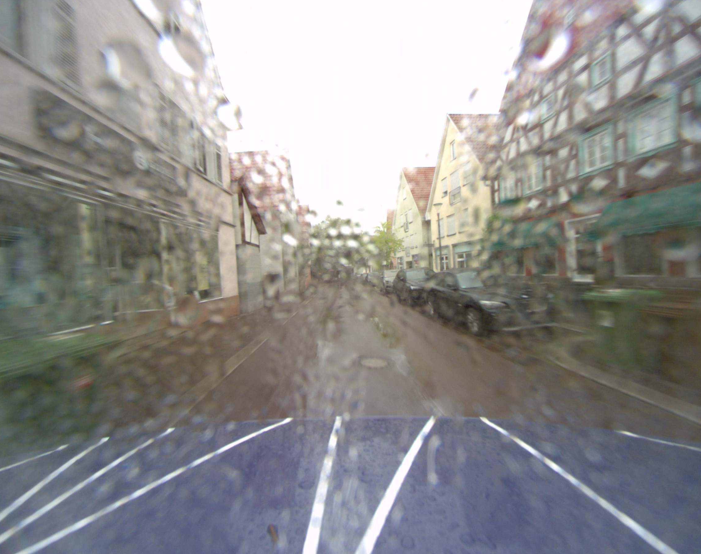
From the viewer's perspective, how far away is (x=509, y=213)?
1294cm

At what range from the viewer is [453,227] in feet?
65.8

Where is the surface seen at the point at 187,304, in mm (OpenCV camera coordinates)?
(-4739, 787, 7945)

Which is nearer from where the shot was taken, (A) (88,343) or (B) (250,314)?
(A) (88,343)

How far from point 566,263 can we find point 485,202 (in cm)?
675

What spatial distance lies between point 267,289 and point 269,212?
5424mm

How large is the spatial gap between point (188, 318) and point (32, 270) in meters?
3.36

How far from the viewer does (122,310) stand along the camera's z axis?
639 cm

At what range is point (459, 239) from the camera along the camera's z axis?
19.4 meters

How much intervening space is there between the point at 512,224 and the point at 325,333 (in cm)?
1065

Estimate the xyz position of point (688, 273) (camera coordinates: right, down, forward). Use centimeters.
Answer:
(854, -8, 744)

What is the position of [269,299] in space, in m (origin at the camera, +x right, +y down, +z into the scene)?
(-4.52, 1.22, 15.34)

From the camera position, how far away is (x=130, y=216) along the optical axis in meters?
5.46

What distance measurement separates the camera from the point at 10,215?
17.4ft

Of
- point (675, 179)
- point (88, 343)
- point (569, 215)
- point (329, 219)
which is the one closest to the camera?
point (88, 343)

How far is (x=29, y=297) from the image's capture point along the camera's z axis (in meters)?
4.16

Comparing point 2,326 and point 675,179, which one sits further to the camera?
point 675,179

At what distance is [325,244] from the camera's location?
49.7 metres

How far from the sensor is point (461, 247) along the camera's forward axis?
1915 centimetres

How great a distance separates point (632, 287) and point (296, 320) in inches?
410

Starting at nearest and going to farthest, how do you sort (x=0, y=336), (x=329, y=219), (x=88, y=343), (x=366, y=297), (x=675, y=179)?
(x=0, y=336) < (x=88, y=343) < (x=675, y=179) < (x=366, y=297) < (x=329, y=219)

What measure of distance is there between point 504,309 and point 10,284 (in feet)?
27.4
